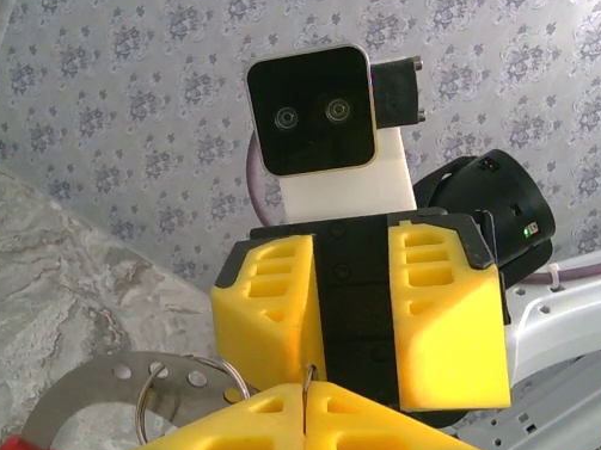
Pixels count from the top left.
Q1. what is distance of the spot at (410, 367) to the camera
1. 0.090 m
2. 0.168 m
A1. 1.

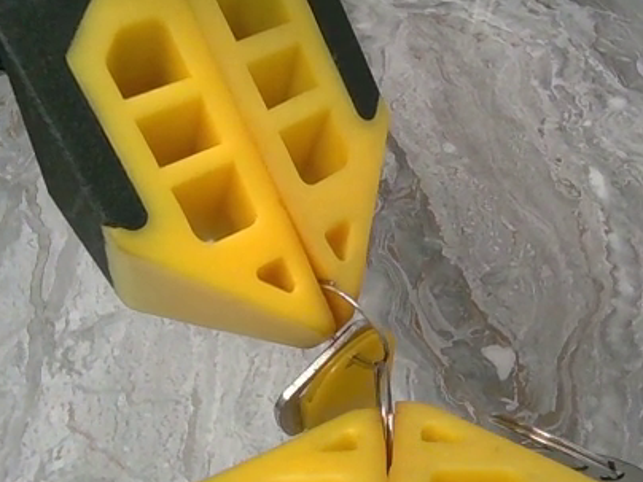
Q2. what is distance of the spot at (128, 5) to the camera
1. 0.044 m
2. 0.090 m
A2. 2.

